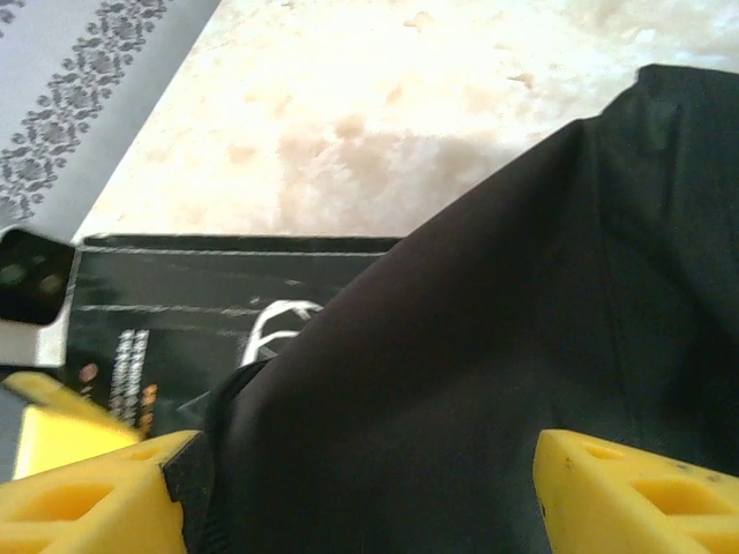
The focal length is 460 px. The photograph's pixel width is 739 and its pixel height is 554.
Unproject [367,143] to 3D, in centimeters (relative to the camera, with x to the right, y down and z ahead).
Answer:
(-0.2, -14.4, 47.3)

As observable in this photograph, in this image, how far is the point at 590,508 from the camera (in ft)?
0.232

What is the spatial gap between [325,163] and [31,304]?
34.0 centimetres

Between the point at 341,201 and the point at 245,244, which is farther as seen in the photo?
the point at 341,201

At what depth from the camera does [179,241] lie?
7.47 inches

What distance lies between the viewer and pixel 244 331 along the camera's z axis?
6.93 inches

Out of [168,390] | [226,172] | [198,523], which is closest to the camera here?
[198,523]

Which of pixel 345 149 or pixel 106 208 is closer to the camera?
pixel 345 149

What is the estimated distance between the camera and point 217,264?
0.187m

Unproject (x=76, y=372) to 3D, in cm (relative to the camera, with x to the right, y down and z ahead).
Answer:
(-11.7, 3.6, 18.0)

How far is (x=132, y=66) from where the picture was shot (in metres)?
0.666

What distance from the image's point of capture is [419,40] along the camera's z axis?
492 mm

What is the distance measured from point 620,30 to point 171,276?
43.2 centimetres

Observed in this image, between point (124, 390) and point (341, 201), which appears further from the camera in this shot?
point (341, 201)

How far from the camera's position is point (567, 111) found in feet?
1.291

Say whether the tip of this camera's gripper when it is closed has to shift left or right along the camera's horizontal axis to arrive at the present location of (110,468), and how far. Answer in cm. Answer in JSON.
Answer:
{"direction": "left", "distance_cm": 4.3}

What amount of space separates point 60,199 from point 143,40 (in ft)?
0.865

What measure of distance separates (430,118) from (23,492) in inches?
17.51

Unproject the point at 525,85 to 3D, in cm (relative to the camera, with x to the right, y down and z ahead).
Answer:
(14.5, -18.2, 42.0)

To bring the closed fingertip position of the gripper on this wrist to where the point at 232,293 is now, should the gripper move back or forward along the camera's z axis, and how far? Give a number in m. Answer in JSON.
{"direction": "forward", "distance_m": 0.089}

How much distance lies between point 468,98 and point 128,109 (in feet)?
1.733

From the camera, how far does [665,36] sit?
0.381 m

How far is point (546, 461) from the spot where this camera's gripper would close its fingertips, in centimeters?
3.4

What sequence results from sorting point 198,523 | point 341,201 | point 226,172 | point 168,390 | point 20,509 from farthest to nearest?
point 226,172 → point 341,201 → point 168,390 → point 198,523 → point 20,509

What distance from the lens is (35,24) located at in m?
0.564

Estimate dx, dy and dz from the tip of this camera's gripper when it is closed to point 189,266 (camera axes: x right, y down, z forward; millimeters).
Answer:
(-75, -42, 93)

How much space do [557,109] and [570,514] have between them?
0.397 metres
